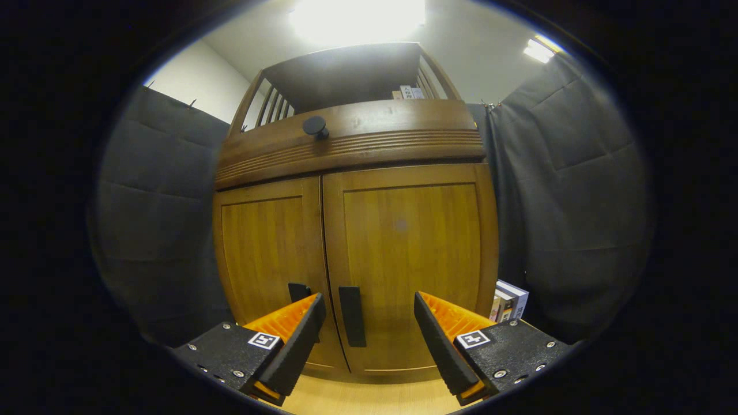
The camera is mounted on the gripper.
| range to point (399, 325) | 26.0 centimeters |
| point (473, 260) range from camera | 25.0 centimeters |
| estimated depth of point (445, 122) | 27.3 centimeters |
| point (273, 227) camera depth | 28.9 centimeters |
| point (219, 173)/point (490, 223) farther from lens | Point (219, 173) |
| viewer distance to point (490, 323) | 7.4 centimeters |
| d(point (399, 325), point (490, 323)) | 23.8 centimeters |
